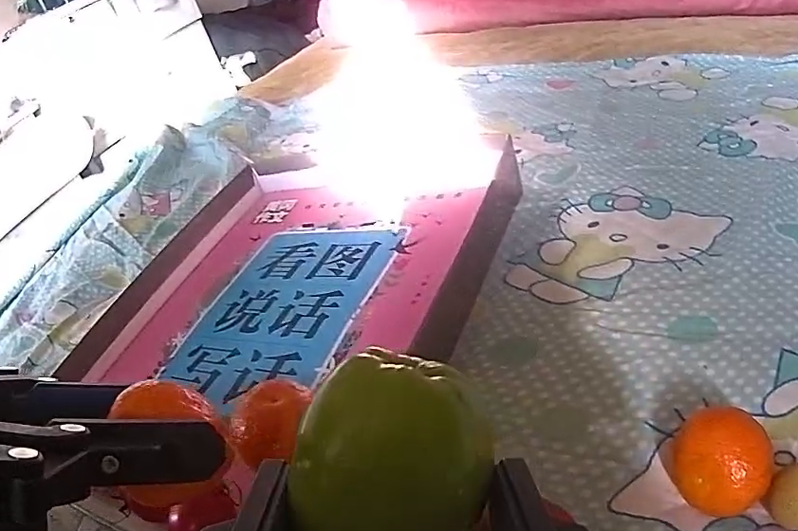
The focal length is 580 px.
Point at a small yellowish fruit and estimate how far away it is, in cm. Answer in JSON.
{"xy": [795, 493], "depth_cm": 15.3}
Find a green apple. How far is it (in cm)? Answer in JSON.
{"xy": [393, 467], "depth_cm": 9.5}
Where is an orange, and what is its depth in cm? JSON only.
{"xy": [722, 458], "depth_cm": 16.2}
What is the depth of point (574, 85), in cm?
47.6
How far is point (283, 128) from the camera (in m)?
0.61
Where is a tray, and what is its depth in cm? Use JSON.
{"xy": [487, 240], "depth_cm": 30.8}
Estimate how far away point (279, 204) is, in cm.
44.2
